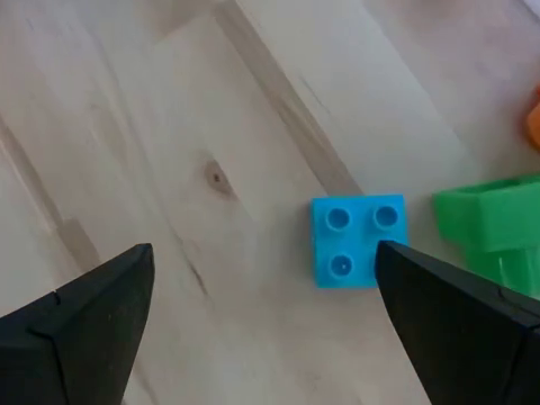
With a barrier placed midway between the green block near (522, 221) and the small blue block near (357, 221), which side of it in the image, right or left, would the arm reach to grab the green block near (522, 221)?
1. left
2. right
2.
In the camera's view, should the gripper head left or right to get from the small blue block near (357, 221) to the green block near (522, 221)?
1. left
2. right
2.
